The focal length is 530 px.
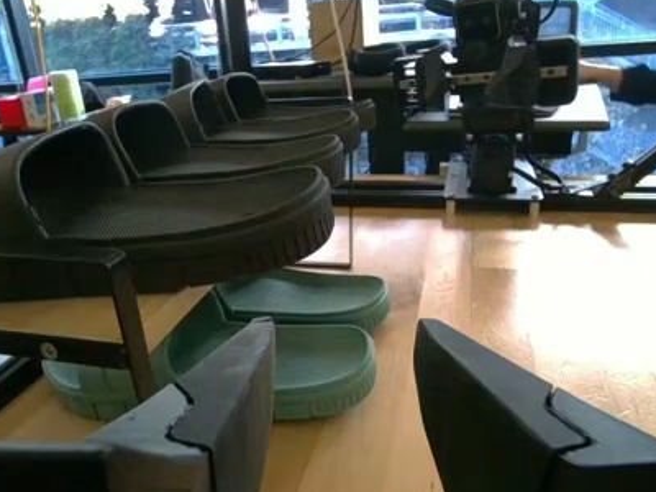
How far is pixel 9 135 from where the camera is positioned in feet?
7.284

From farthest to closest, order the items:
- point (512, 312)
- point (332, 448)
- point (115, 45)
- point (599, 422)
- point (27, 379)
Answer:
point (115, 45) → point (512, 312) → point (27, 379) → point (332, 448) → point (599, 422)

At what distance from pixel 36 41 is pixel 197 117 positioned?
139.69 inches

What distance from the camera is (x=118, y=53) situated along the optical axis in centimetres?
318.2

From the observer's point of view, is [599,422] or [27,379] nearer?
[599,422]

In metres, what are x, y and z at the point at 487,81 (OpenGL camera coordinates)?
(0.169, 0.176, -0.574)

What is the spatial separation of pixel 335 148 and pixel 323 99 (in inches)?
30.09

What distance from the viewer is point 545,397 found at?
7.2 cm

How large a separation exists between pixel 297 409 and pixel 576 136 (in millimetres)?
869

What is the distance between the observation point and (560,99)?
0.554 metres

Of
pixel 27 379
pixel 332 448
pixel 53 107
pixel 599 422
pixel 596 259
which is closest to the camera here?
pixel 599 422

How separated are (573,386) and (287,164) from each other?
0.249m

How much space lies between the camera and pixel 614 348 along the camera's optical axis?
0.413 metres

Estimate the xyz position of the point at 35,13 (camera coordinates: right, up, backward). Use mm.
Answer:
(-1773, 1406, -3105)

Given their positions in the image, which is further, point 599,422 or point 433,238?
point 433,238

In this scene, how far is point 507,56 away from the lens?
0.544 meters

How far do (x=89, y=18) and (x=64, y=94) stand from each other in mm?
1280

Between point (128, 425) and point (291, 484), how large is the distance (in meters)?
0.259

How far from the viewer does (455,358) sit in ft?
0.280

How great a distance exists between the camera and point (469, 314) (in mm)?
471

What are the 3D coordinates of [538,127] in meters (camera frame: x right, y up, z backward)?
(0.360, 0.204, -0.928)

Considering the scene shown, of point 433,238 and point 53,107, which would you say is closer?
point 433,238

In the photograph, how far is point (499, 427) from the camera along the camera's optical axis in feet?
0.232
